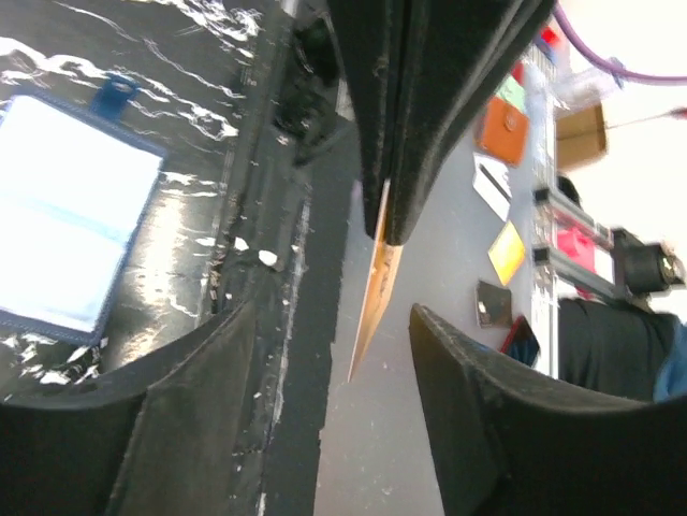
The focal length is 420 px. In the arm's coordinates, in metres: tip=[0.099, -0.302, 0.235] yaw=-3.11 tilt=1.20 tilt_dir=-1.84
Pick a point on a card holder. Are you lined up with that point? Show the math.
Card holder: at (75, 194)
Spot straight below the gripper: (159, 334)
Offset right in the image ≈ -0.068 m
Offset up in the image ≈ 0.093 m
Image right, in the arm's axes = (cos(yaw), sin(yaw)) = (cos(-3.11), sin(-3.11)) = (-1.000, -0.032)
Image up, in the arm's axes = (-sin(yaw), cos(yaw)) = (0.032, -1.000)
Move = offset right × image right + offset up × image up = -0.068 × (-1.000, -0.032) + 0.093 × (0.032, -1.000) = (0.071, -0.091) m
New position = tip + move = (0.099, -0.302) + (0.071, -0.091) = (0.170, -0.393) m
Length of the move = √(0.071² + (-0.091)²) = 0.115 m
Lined up (within 0.02 m)? 0.115 ≥ 0.02, so no
